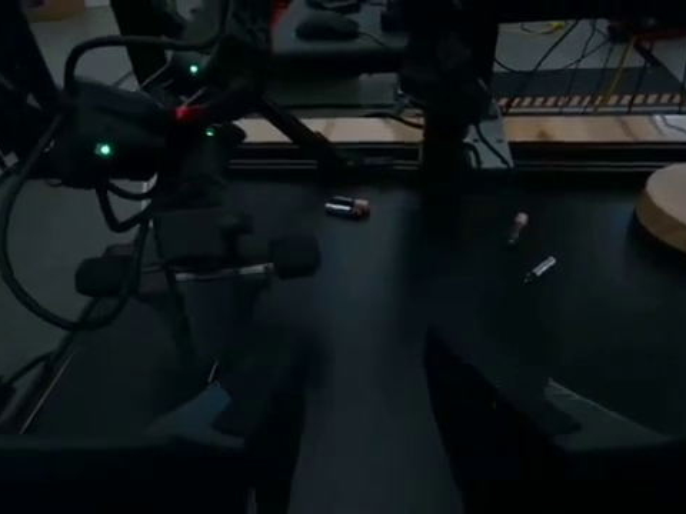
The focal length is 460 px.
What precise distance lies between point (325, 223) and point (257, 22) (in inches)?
10.02

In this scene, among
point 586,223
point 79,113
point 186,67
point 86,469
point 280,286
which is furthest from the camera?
point 586,223

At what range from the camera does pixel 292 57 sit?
2.793ft

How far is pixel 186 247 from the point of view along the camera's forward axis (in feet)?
1.025

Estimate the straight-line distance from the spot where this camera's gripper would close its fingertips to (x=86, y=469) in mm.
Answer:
79

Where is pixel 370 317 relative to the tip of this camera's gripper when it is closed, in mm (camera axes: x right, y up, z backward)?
(22, -39, -338)

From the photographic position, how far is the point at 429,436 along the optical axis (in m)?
0.355

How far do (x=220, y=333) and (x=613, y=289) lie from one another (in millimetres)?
380

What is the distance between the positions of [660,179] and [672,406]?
0.279m

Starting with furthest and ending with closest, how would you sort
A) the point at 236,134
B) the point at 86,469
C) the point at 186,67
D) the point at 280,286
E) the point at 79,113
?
the point at 280,286 > the point at 236,134 > the point at 186,67 > the point at 79,113 > the point at 86,469

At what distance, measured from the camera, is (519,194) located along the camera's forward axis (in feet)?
1.905

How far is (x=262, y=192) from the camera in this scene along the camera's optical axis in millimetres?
621

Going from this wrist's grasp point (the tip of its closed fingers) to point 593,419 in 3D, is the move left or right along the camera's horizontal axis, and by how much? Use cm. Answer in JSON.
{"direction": "right", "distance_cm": 2.9}

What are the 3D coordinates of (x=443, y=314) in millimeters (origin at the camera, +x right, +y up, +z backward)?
(94, -55, -444)

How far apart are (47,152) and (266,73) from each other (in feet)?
0.574

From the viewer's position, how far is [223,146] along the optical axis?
39.3 cm

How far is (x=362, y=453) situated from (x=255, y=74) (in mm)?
303

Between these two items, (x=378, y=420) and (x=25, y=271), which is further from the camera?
(x=25, y=271)

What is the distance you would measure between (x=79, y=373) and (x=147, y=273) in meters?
0.146

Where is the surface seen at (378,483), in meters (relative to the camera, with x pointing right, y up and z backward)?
(0.024, -0.162, -0.331)

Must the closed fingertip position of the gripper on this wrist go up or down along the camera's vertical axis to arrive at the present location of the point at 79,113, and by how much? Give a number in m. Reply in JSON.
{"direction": "up", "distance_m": 0.118}

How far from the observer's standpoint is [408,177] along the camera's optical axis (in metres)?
0.622

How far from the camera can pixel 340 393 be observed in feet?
1.270

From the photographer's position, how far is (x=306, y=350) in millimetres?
422

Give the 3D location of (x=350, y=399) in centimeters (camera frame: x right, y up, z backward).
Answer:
(0.6, -11.7, -38.2)

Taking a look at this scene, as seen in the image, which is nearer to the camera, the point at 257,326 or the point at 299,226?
the point at 257,326

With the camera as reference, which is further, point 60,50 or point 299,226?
point 60,50
